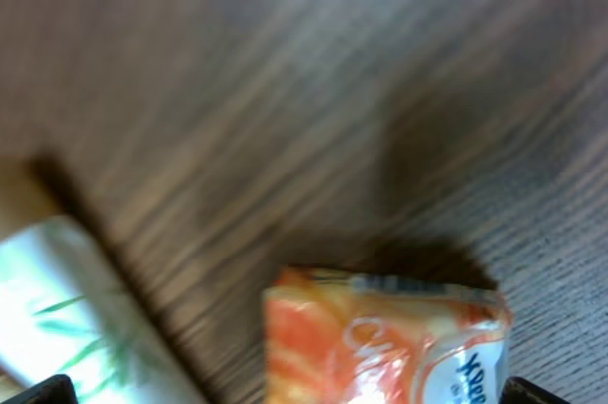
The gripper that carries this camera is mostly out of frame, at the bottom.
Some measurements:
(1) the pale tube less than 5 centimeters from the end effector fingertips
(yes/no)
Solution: No
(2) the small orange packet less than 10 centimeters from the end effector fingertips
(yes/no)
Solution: Yes
